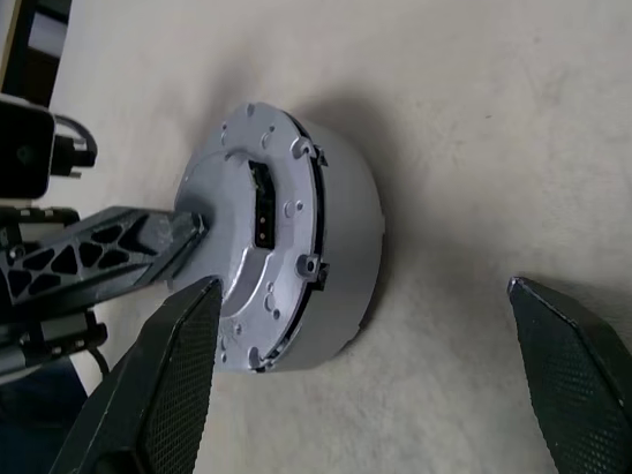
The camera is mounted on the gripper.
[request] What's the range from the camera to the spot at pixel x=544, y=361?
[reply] Approximately 3.3 in.
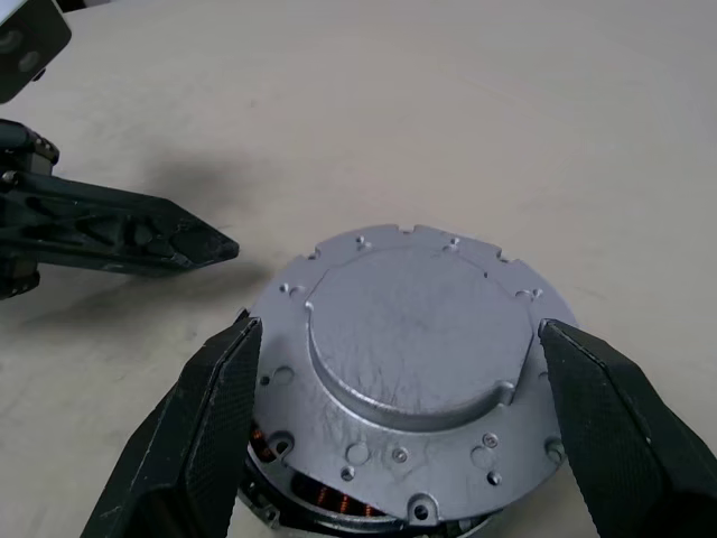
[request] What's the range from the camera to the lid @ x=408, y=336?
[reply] Approximately 3.9 in.
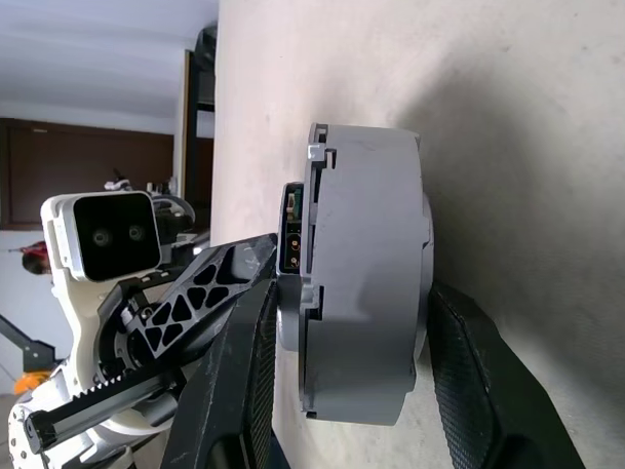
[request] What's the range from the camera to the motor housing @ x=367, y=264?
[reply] Approximately 3.3 in.
